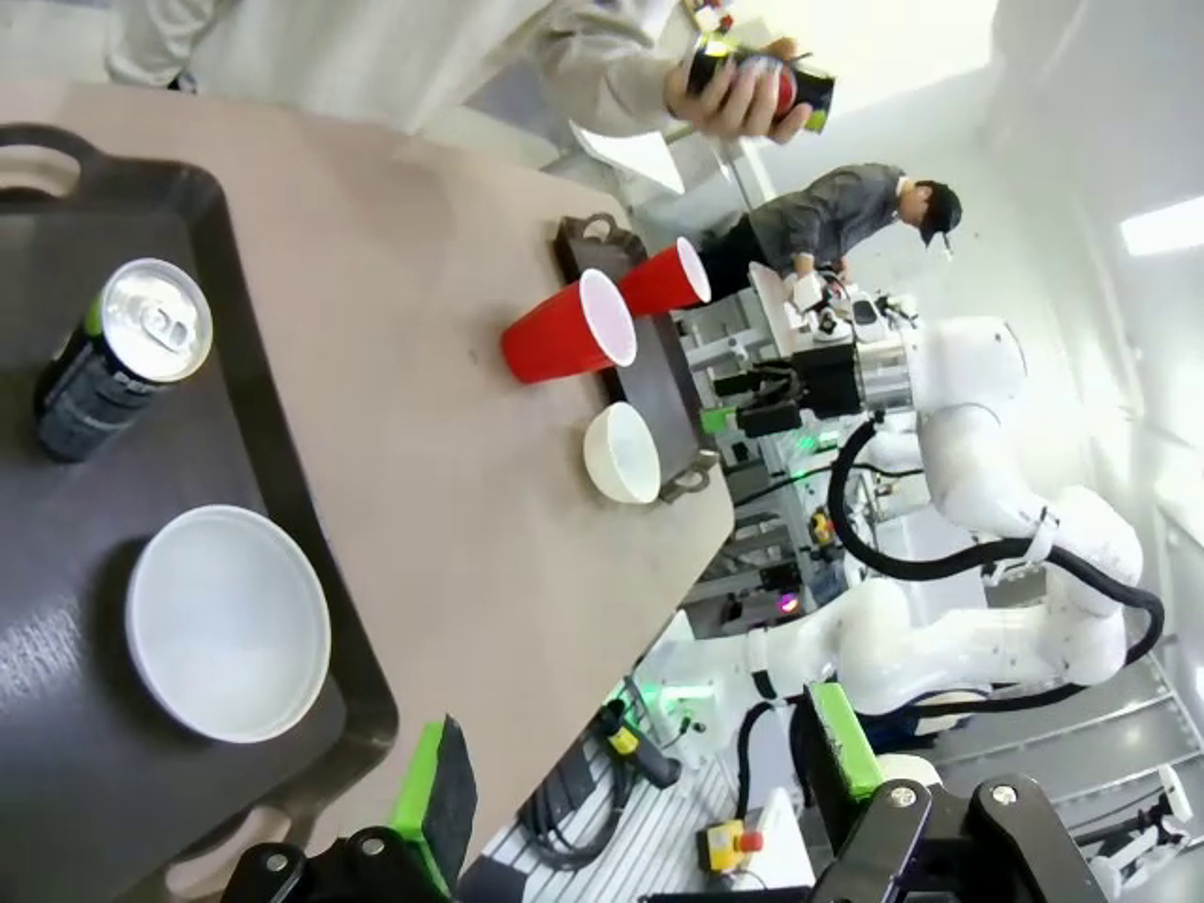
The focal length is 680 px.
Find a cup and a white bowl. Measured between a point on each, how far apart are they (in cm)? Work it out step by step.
Cup: at (584, 330), depth: about 61.4 cm
White bowl: at (228, 621), depth: about 33.6 cm
Difference across the image: about 28.7 cm
Depth difference = 61.4 - 33.6 = 27.8 cm
Straight-line distance = sqrt(difference across the image^2 + depth difference^2) = sqrt(28.7^2 + 27.8^2) = 40.0 cm
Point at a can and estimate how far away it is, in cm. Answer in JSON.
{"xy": [143, 337], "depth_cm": 21.2}
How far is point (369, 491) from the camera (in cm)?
48.1
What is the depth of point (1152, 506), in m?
3.117
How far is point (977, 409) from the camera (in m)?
0.572
